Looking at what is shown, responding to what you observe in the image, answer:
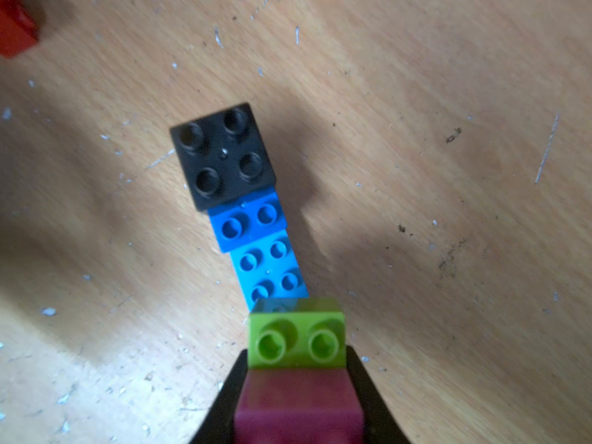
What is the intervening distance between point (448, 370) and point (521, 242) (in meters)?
0.092

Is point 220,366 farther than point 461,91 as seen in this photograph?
No

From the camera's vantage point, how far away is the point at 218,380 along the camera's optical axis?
5.53 inches

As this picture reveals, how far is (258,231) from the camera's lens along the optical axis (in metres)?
0.112

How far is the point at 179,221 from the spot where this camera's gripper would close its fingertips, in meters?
0.097

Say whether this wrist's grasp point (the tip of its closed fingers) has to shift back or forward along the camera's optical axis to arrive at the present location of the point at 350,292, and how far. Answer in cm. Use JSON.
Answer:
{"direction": "forward", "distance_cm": 5.8}

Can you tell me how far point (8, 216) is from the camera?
0.440 feet

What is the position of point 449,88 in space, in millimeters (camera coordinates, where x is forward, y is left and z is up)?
(172, -104, 85)

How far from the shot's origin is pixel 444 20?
0.176 m

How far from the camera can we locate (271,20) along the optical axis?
161 millimetres

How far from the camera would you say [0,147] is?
0.136m

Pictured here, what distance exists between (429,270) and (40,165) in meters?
0.240

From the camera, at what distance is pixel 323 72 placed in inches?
6.40

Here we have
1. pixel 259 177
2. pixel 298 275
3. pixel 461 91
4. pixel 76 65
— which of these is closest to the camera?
pixel 259 177

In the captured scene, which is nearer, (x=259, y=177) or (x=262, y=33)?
(x=259, y=177)

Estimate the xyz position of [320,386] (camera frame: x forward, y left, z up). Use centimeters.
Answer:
(6.6, -0.6, -4.0)

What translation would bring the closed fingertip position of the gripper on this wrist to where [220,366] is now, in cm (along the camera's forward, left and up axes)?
(4.6, 4.1, -2.7)

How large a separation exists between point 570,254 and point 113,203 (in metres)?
0.295

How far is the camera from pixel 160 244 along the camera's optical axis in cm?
14.3

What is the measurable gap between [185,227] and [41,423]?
12.1cm

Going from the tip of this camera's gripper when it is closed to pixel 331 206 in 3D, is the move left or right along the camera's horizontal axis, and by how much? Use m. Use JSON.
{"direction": "right", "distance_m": 0.025}

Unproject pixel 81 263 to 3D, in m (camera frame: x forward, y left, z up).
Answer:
(0.137, 0.122, -0.022)

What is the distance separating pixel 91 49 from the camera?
14.7cm

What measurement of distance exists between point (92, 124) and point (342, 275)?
17.2cm

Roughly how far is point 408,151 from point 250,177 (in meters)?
0.118

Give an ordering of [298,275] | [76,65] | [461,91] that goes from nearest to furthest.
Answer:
[298,275] → [76,65] → [461,91]

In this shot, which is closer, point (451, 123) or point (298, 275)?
point (298, 275)
